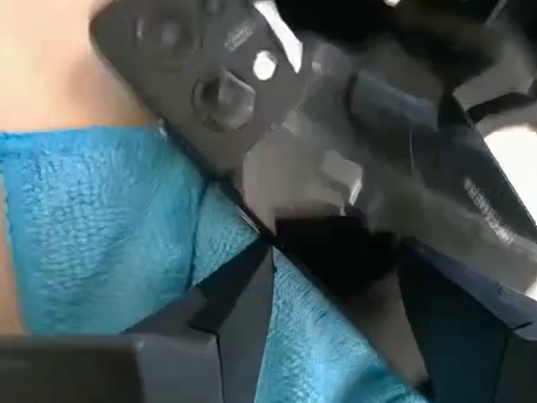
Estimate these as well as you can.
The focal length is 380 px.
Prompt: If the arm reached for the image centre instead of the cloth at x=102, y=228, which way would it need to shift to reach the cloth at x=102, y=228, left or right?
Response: left

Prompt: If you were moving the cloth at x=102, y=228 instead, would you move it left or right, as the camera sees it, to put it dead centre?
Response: right

